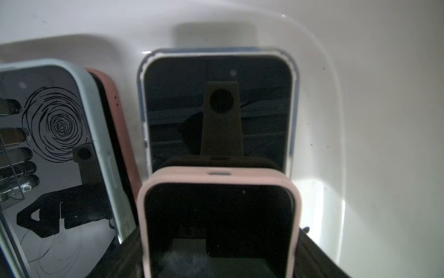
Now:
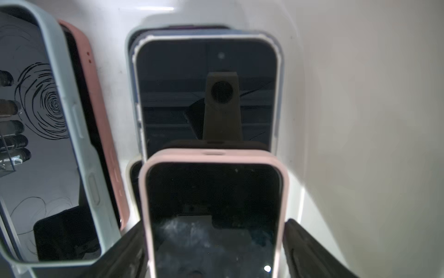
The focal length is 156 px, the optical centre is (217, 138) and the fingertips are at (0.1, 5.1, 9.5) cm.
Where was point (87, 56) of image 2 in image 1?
[114, 100]
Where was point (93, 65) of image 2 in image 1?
[119, 107]
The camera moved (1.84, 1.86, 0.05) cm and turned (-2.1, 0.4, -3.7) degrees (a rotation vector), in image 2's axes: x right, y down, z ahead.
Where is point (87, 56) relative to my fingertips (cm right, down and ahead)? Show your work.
In image 1: (114, 100)
Lens distortion: small, but non-square pixels can throw off triangulation
Depth by eye ≈ 10.3 cm
Right of the camera ≈ -8.7 cm
Down from the camera ≈ -5.1 cm
From the fingertips = (right, down, depth) - fingertips = (-8.7, -5.1, 10.3) - (0.1, 5.1, 9.5) = (-8.8, -10.2, 0.8) cm
Would closing now pinch that exact spot? no
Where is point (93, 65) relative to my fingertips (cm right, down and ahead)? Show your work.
In image 1: (119, 107)
Lens distortion: small, but non-square pixels can throw off triangulation
Depth by eye ≈ 10.7 cm
Right of the camera ≈ -8.6 cm
Down from the camera ≈ -4.7 cm
From the fingertips = (right, down, depth) - fingertips = (-8.6, -4.7, 10.7) - (0.1, 5.1, 9.5) = (-8.7, -9.8, 1.2) cm
Would closing now pinch that exact spot? no
